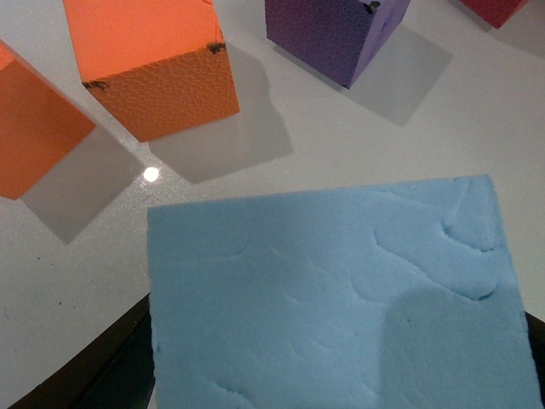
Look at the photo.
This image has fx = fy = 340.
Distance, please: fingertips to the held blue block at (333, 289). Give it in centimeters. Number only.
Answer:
3.9
